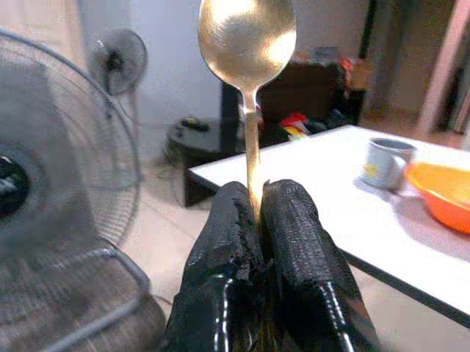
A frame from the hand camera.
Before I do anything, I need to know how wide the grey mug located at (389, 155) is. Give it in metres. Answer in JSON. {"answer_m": 0.058}
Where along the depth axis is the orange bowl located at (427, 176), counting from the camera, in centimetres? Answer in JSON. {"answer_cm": 44.4}
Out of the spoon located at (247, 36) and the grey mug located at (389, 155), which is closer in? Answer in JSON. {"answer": "spoon"}
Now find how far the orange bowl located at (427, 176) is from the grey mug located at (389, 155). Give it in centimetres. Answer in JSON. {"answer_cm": 5.9}
